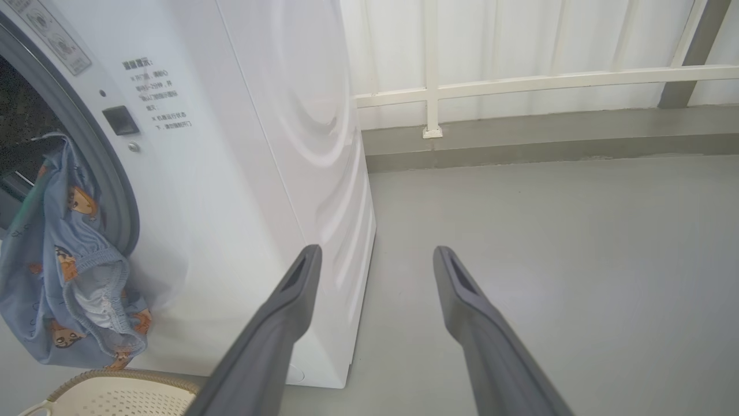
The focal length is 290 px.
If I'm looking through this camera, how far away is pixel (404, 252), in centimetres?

71.8 centimetres

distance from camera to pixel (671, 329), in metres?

0.443 metres

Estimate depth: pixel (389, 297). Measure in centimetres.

61.0 centimetres

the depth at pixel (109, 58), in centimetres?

17.1 centimetres

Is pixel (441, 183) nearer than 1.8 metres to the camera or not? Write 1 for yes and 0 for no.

1

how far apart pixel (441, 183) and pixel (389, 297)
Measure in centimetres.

49.2 centimetres

